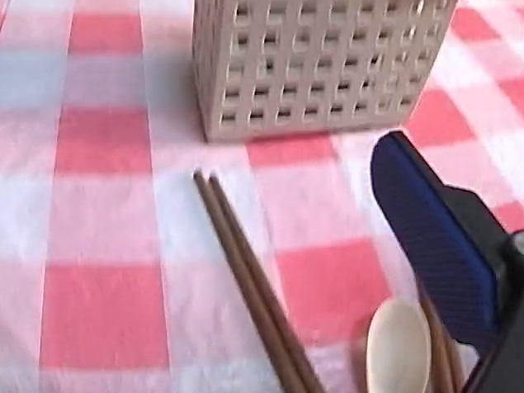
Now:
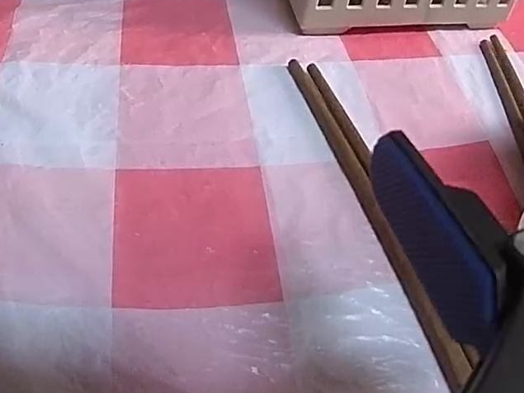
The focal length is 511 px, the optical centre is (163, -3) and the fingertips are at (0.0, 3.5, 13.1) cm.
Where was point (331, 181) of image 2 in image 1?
[218, 276]
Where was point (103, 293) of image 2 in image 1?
[33, 356]
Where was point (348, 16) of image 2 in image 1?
[250, 130]
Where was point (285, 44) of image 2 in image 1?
[194, 154]
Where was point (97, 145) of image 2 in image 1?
[32, 245]
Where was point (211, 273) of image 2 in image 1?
[115, 345]
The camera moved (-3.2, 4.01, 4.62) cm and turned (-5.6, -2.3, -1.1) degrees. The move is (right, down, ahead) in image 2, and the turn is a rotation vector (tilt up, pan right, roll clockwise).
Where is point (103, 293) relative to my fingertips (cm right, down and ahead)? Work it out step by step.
Match in image 1: (33, 356)
Lens distortion: too large to triangulate
Depth ≈ 14.5 cm
Right of the camera ≈ -1.9 cm
Down from the camera ≈ 9.6 cm
Offset = (right, down, depth) - fingertips = (-1.9, 9.6, 14.5) - (0.0, 3.5, 13.1) = (-1.9, 6.1, 1.4) cm
Is that point where the fingertips would close? no
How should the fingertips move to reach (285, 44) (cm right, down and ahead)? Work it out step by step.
Match in image 1: (194, 154)
Lens distortion: small
Without the rotation = (194, 154) rotated by (5.6, 2.3, 1.1) degrees = (211, 102)
Disparity in x = 211 - 285 = -74 px
Pixels from centre = 211 - 163 = 48 px
Depth = (focal length · move right - pixels from centre · move ahead) / disparity = (511 · (-3.2) - 48 · 4.62) / (-74) = (-1635.2 - 221.76) / (-74) = -1856.96 / (-74) = 25.1 cm
Right of the camera ≈ 6.2 cm
Down from the camera ≈ 2.3 cm
Offset = (right, down, depth) - fingertips = (6.2, 2.3, 25.1) - (0.0, 3.5, 13.1) = (6.2, -1.2, 12.0) cm
Is that point where the fingertips would close? no
